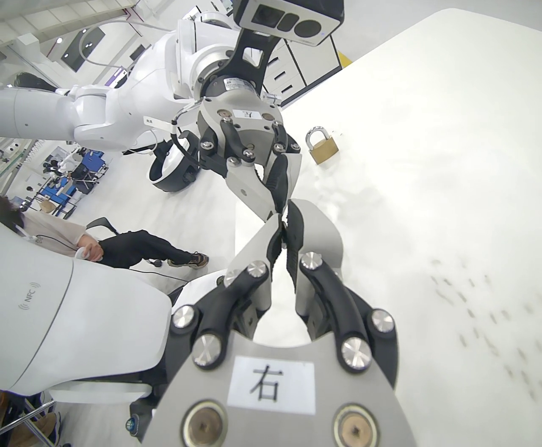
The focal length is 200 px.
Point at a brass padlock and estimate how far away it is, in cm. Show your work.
Location: (324, 149)
Opposite edges: (309, 149), (331, 137)
Size in pixels = √((331 - 309)² + (149 - 137)²) = 25 px
Real size ≈ 4.1 cm
Depth = focal length × real size / size in pixels = 200 × 4.1 / 25 = 32.8 cm
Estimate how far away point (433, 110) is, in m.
0.286
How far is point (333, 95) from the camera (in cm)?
45.1
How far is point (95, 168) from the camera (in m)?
4.292
